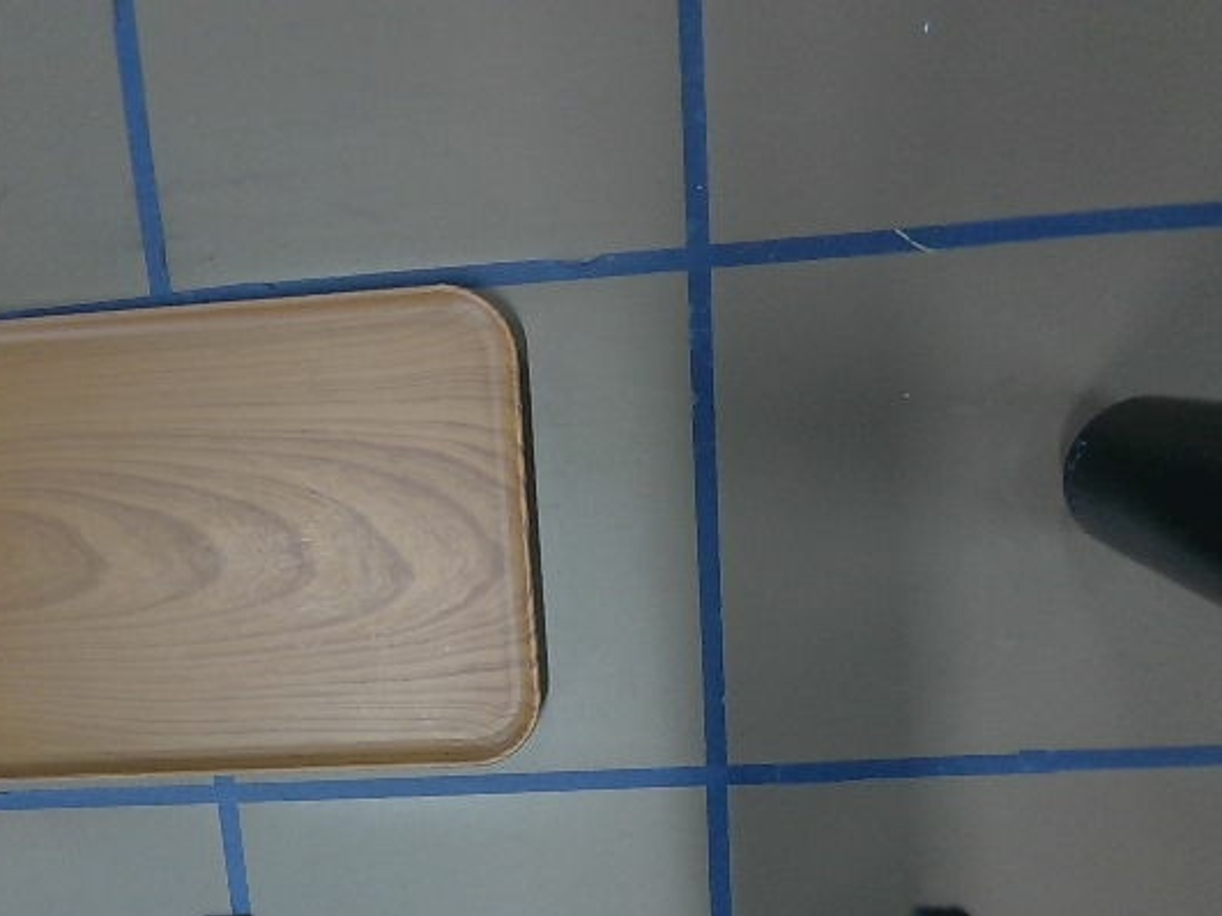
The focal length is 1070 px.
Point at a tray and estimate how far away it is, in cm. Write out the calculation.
Pixel: (212, 530)
Opposite edges: (187, 307), (220, 771)
Size in the image = sqrt((220 - 187)^2 + (771 - 307)^2) = 465 px
Physical size ≈ 22.7 cm
Distance = focal length * physical size / size in the image = 1070 * 22.7 / 465 = 52.2 cm
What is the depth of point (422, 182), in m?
0.471
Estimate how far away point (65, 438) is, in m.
0.508
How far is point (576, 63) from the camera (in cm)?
45.6
